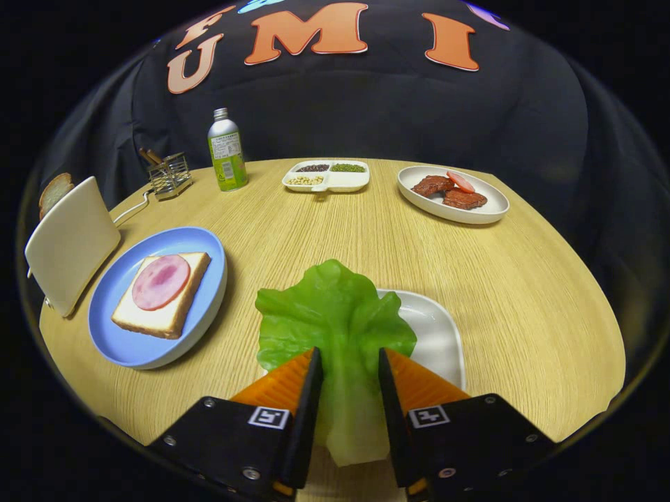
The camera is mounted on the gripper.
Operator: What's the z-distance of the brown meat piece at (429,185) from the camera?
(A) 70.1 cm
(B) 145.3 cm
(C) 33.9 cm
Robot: C
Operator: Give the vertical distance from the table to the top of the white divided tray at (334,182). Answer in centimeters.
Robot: 1.9 cm
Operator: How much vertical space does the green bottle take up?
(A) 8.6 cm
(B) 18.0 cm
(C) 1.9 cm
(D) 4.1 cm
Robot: B
